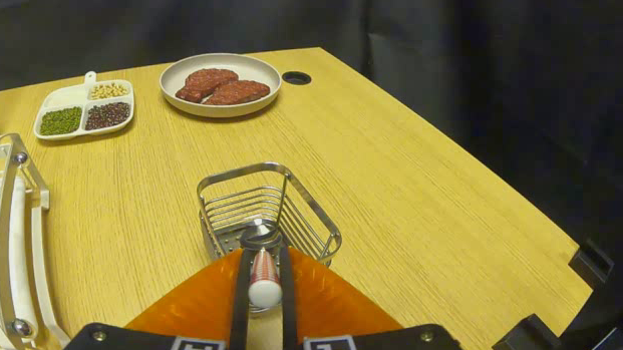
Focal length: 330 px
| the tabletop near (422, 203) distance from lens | 36.6 cm. |
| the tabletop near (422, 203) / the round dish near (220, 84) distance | 39.1 cm. |
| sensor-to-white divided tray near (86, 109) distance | 42.3 cm. |
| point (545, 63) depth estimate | 61.9 cm. |
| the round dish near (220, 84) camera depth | 52.6 cm. |
